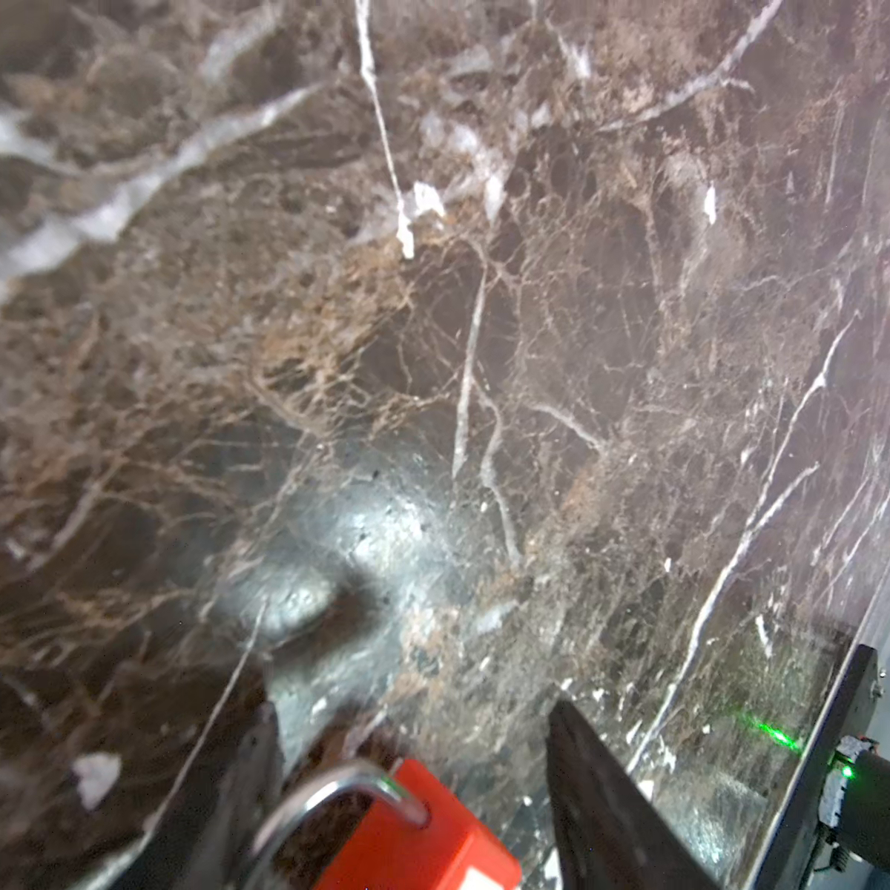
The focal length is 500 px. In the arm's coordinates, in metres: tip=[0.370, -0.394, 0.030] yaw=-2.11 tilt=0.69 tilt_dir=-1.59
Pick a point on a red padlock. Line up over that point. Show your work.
Red padlock: at (411, 836)
Going straight down, the gripper lands at: (355, 683)
Error right in the image ≈ 0.004 m
Error up in the image ≈ -0.026 m
Image right, in the arm's axes = (cos(yaw), sin(yaw)) = (cos(-2.11), sin(-2.11)) = (-0.513, -0.858)
Image up, in the arm's axes = (-sin(yaw), cos(yaw)) = (0.858, -0.513)
Move = error right × image right + error up × image up = 0.004 × (-0.513, -0.858) + (-0.026) × (0.858, -0.513) = (-0.024, 0.010) m
Target = tip + move = (0.370, -0.394) + (-0.024, 0.010) = (0.346, -0.384) m
Length of the move = √((-0.024)² + 0.010²) = 0.026 m
Lined up already (within 0.02 m)? 0.026 ≥ 0.02, so no
